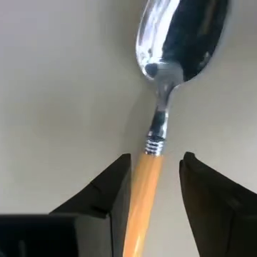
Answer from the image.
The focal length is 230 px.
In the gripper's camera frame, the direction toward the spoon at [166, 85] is up.
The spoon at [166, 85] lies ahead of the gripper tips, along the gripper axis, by 2.8 cm.
